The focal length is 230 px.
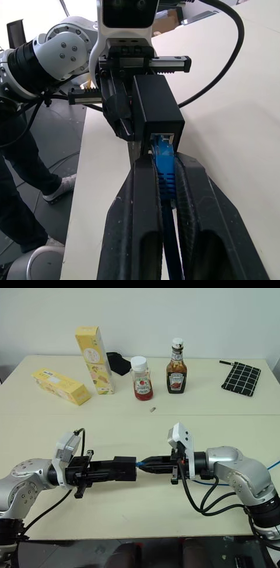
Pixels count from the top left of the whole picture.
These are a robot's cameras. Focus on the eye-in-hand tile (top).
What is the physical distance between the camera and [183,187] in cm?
7.2

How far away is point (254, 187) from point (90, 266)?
0.535 feet

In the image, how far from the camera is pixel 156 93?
0.382ft

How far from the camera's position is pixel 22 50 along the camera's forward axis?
256 mm

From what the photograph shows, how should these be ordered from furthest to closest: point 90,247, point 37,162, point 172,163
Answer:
point 37,162 → point 90,247 → point 172,163

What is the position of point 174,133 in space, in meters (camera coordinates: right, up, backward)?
(0.016, 0.003, -0.107)

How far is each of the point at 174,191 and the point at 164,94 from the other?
0.174 feet

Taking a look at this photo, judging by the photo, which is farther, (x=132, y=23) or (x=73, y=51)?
(x=73, y=51)

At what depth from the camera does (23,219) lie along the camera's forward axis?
0.917 m

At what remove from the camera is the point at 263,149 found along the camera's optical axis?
0.771 feet

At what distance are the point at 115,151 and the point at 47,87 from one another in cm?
11.6

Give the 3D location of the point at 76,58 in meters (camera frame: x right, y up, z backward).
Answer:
(-0.070, 0.090, -0.252)

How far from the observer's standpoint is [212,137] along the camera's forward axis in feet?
0.880

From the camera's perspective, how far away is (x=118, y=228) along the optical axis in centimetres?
6.1

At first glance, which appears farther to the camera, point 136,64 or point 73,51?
point 73,51

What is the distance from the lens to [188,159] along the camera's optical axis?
0.086 metres

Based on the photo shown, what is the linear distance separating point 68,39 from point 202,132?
183 millimetres

